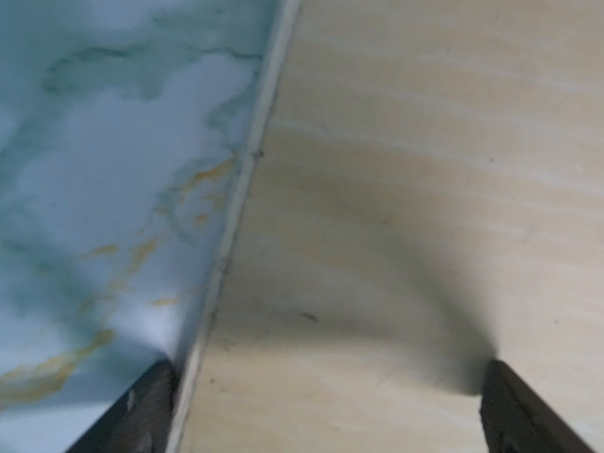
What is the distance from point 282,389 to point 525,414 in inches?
2.18

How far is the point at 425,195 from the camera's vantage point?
81 millimetres

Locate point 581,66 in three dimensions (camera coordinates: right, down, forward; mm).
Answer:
(54, -29, 68)

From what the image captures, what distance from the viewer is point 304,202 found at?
0.080m

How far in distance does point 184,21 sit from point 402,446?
0.385 ft

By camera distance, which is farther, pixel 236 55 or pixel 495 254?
pixel 495 254

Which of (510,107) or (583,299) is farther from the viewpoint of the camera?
(583,299)

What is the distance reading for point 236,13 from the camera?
0.200ft

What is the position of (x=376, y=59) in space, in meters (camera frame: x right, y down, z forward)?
(0.014, -0.029, 0.067)

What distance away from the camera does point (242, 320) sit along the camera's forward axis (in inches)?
3.63

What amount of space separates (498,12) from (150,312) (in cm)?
9.1

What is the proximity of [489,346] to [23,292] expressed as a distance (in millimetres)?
107

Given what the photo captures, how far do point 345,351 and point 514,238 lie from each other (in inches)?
1.90

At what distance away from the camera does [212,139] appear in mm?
71

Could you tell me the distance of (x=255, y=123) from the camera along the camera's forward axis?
0.233ft

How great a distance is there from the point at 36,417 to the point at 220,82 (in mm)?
84

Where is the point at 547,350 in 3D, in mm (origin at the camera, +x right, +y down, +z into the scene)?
(63, 29, 101)

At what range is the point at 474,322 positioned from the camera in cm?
9.7

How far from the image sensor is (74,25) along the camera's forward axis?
6.0 cm

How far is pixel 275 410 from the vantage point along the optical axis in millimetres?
109
